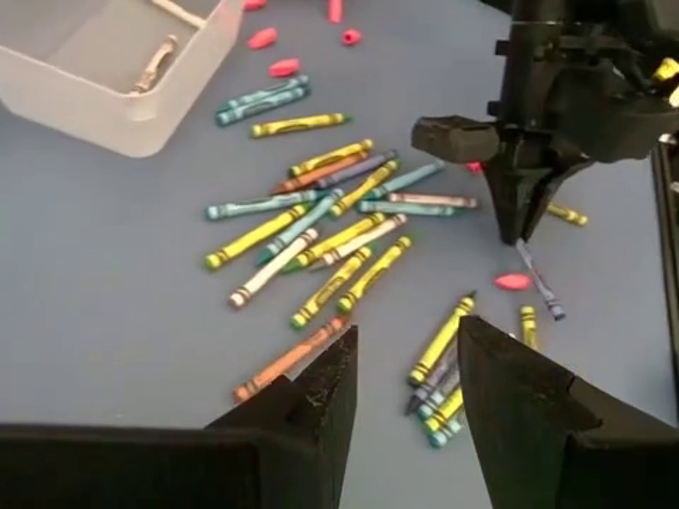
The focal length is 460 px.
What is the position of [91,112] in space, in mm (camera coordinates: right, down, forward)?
(-153, -88, 288)

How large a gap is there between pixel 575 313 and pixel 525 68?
194mm

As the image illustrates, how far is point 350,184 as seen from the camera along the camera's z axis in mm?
363

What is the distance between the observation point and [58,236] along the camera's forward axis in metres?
0.286

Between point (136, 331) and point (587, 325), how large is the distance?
0.329m

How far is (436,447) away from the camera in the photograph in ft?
0.920

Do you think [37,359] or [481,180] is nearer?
[37,359]

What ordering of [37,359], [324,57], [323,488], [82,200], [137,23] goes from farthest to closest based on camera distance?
1. [324,57]
2. [137,23]
3. [82,200]
4. [37,359]
5. [323,488]

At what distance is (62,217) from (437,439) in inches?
10.70

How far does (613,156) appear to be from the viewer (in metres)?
0.265

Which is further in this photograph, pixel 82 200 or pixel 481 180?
pixel 481 180

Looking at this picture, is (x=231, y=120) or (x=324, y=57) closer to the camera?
(x=231, y=120)

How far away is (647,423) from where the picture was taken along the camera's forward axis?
5.8 cm

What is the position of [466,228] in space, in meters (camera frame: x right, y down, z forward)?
(0.104, -0.021, 0.372)

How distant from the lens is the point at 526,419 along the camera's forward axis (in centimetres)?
6.9

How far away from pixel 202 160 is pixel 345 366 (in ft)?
0.966

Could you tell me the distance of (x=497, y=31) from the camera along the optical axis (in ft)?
1.737

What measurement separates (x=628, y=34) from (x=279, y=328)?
257 mm

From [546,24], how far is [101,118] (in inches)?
11.00

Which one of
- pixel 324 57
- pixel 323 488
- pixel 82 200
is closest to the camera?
pixel 323 488

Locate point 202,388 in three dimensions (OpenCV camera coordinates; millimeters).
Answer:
(-78, 77, 264)

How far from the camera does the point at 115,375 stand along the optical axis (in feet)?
0.840

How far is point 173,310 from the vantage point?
28.1 centimetres
